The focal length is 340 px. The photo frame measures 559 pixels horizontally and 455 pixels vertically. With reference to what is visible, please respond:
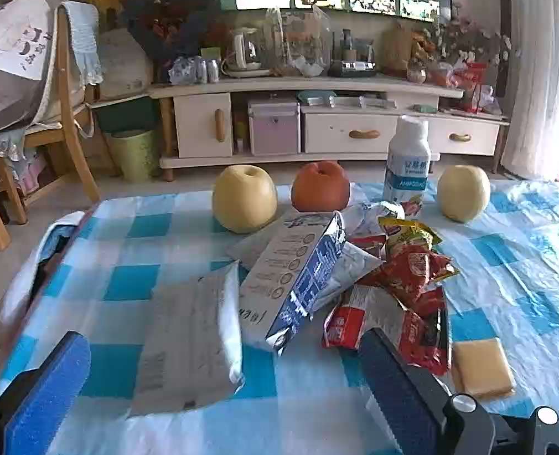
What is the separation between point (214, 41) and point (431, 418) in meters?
1.594

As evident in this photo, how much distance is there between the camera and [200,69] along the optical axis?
1251mm

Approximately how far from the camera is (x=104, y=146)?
4.858ft

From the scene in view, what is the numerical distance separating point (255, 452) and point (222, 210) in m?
0.262

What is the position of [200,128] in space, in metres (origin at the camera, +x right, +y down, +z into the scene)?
(-0.328, -0.427, 1.388)

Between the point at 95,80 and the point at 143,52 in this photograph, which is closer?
the point at 95,80

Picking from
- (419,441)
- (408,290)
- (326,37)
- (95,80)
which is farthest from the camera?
(326,37)

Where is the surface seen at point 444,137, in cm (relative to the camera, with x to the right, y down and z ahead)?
(82.9, -44.2, 150.7)

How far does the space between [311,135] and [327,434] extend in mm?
1349

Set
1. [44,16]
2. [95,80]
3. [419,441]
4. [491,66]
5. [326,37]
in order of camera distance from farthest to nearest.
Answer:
1. [491,66]
2. [326,37]
3. [95,80]
4. [44,16]
5. [419,441]

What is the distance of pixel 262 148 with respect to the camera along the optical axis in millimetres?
1435

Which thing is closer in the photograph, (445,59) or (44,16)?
(44,16)

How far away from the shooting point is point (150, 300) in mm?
312

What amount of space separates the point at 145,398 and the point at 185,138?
1.341m

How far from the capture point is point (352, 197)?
48.6 centimetres

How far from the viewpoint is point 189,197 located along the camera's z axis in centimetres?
48.9

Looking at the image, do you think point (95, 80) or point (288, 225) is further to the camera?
point (95, 80)

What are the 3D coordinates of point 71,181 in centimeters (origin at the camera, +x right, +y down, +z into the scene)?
(-109.8, -25.8, 156.7)

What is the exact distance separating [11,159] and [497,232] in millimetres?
1587

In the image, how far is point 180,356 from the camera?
22.4cm

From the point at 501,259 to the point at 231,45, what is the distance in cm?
133.9

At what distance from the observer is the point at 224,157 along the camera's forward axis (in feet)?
4.823

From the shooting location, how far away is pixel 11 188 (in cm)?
116.0
